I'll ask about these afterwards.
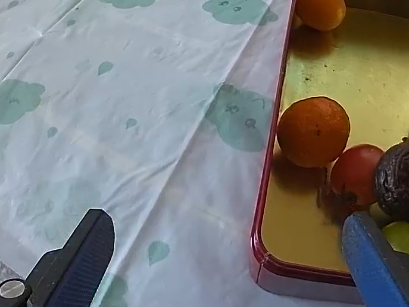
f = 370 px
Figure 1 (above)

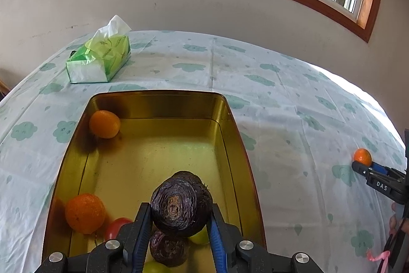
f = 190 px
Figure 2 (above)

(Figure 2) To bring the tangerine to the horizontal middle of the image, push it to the right.
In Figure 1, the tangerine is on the right.
